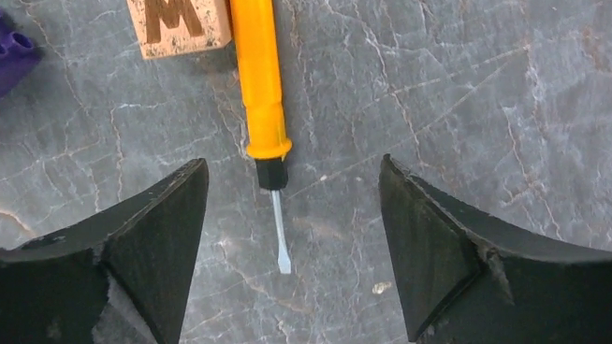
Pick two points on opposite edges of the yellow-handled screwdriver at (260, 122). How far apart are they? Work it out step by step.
Real size ≈ 1.5 cm
Edge pixels: (247, 124), (283, 119)
Size in pixels = sqrt((283 - 247)^2 + (124 - 119)^2) = 36 px
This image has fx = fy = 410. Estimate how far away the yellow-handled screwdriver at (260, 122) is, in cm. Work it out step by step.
Distance = focal length * real size / size in pixels = 410 * 1.5 / 36 = 17.1 cm
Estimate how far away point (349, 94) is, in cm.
17.8
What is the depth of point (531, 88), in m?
0.18
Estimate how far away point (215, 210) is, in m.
0.19
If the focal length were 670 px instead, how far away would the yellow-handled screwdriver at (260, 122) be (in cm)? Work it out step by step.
Distance = focal length * real size / size in pixels = 670 * 1.5 / 36 = 27.9 cm
